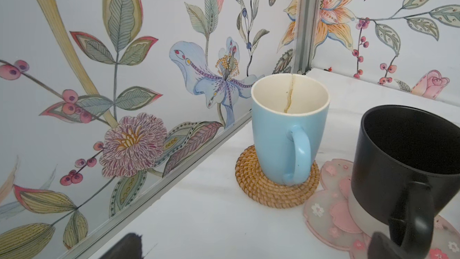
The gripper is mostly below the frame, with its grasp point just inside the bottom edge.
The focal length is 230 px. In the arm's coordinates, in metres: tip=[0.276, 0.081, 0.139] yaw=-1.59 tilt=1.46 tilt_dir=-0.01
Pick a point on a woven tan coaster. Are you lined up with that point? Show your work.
Woven tan coaster: pixel (276, 188)
Where the gripper would land if lowered vertically: below the picture
Gap right in the picture ~ 0.028 m
Gap up in the picture ~ 0.139 m
Picture right, in the arm's axes = (cos(yaw), sin(yaw)) = (cos(-1.59), sin(-1.59)) = (-0.019, -1.000)
Picture up, in the arm's axes = (-sin(yaw), cos(yaw)) = (1.000, -0.019)
Move = gap right * picture right + gap up * picture up = 0.028 * (-0.019, -1.000) + 0.139 * (1.000, -0.019) = (0.138, -0.031) m
Goal = tip + move = (0.276, 0.081) + (0.138, -0.031) = (0.414, 0.050) m
Distance to move = sqrt(0.138**2 + (-0.031)**2) = 0.141 m
Lined up (within 0.02 m)? 0.141 >= 0.02, so no
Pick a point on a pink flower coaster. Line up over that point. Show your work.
Pink flower coaster: pixel (328, 215)
Where the gripper would land if lowered vertically: below the picture
Gap right in the picture ~ 0.082 m
Gap up in the picture ~ 0.106 m
Picture right, in the arm's axes = (cos(yaw), sin(yaw)) = (cos(-1.59), sin(-1.59)) = (-0.019, -1.000)
Picture up, in the arm's axes = (-sin(yaw), cos(yaw)) = (1.000, -0.019)
Move = gap right * picture right + gap up * picture up = 0.082 * (-0.019, -1.000) + 0.106 * (1.000, -0.019) = (0.104, -0.084) m
Goal = tip + move = (0.276, 0.081) + (0.104, -0.084) = (0.380, -0.003) m
Distance to move = sqrt(0.104**2 + (-0.084)**2) = 0.134 m
Already lined up (within 0.02 m)? 0.134 >= 0.02, so no
